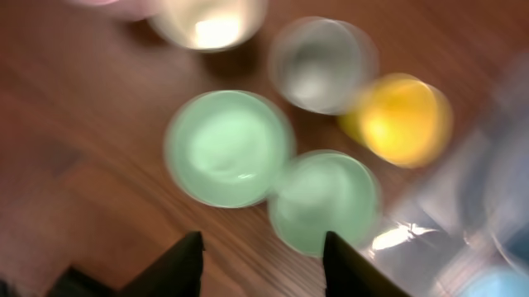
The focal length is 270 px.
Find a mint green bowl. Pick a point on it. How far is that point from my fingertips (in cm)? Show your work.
Where the fingertips would meet: at (262, 244), depth ≈ 9.5 cm
Mint green bowl: at (228, 136), depth ≈ 31.1 cm
Forward = object depth - fingertip depth = 31.1 - 9.5 = 21.6 cm
Right of the fingertips ≈ -4.2 cm
Down from the fingertips ≈ -4.8 cm
Straight-line distance = √(forward² + right² + down²) = √(21.6² + (-4.2)² + (-4.8)²) = 22.5 cm
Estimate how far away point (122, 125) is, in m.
0.298
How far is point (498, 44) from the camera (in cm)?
32.4
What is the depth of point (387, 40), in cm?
30.9
